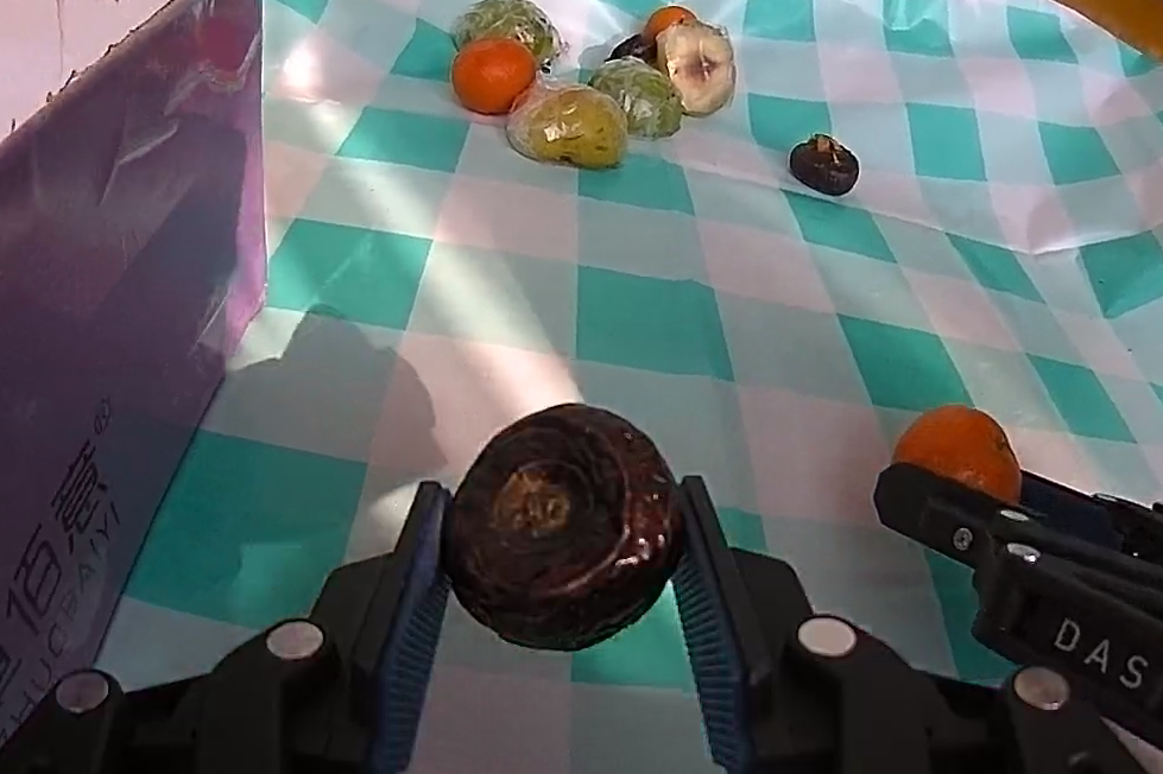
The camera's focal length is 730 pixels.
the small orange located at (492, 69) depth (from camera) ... 0.366 m.
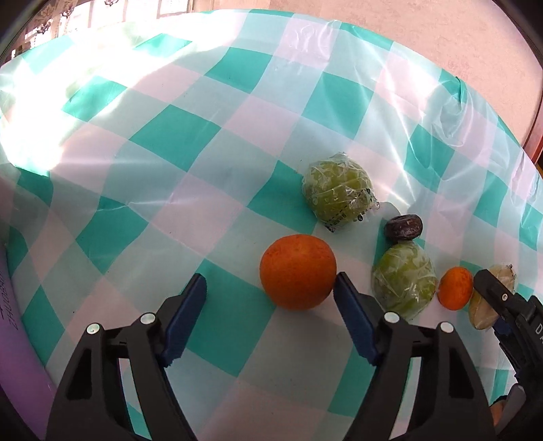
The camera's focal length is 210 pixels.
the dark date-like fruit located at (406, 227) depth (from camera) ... 0.143 m.
